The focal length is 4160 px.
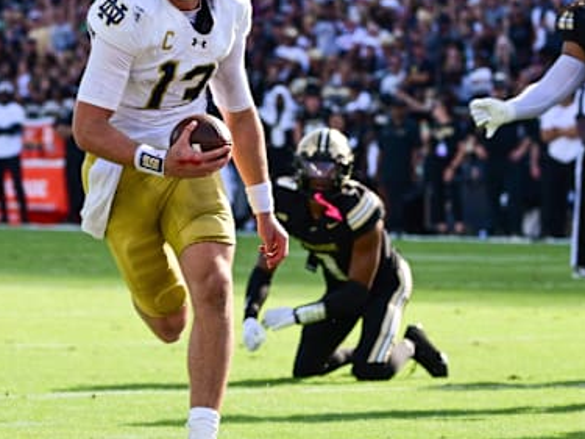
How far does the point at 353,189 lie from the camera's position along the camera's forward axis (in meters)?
18.9

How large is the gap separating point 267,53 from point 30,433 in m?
35.2

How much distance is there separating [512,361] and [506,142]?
2207cm

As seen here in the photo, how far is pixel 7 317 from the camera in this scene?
82.7ft

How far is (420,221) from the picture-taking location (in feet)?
146

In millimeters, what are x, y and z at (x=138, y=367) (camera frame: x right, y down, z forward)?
(-733, 703, 19727)

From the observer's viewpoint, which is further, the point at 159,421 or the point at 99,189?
the point at 159,421

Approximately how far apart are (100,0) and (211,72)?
0.54 m

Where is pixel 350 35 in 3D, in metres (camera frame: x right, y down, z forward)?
(0.68, -2.17, 48.98)

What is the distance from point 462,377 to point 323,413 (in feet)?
9.87

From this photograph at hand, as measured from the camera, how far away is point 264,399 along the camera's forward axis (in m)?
17.2

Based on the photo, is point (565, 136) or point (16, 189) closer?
point (565, 136)

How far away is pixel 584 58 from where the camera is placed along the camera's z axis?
16.9 metres

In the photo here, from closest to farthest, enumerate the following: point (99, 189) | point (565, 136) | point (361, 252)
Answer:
point (99, 189)
point (361, 252)
point (565, 136)

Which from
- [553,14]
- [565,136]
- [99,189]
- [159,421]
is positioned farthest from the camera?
[553,14]

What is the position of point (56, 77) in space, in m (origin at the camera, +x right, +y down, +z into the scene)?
(-2.91, -1.76, 51.38)

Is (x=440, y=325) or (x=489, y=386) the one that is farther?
(x=440, y=325)

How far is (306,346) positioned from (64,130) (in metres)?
29.4

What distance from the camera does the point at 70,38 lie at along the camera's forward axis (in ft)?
177

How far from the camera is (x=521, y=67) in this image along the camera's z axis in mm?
44648

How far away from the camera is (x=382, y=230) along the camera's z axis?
64.0 ft

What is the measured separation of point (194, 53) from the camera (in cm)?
1274

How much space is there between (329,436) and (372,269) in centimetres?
431
